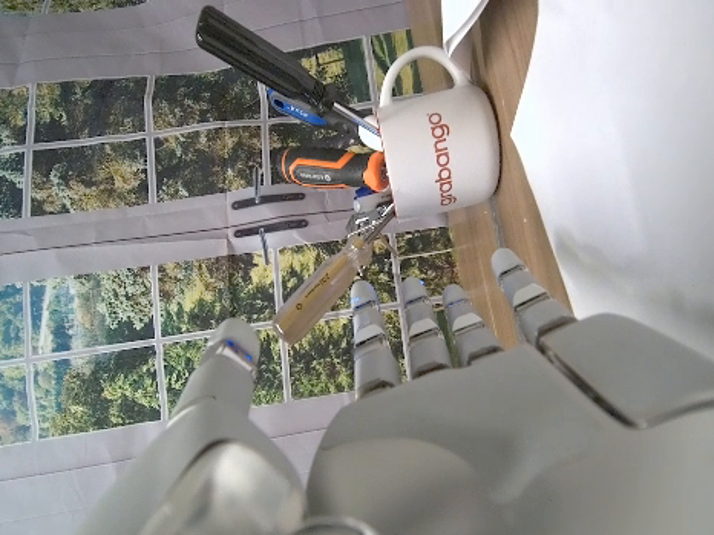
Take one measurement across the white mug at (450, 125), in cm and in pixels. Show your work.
True size ~ 8.8 cm
Edges: (380, 140), (494, 116)
Apparent size = sqrt((494 - 380)**2 + (140 - 116)**2) = 116 px
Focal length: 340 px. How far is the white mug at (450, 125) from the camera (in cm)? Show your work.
Depth = focal length * true size / apparent size = 340 * 8.8 / 116 = 25.8 cm
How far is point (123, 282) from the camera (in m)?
0.558
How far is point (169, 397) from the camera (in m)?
0.546
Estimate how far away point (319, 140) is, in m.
0.601
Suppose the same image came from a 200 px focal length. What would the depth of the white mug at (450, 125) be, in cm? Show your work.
Depth = focal length * true size / apparent size = 200 * 8.8 / 116 = 15.2 cm
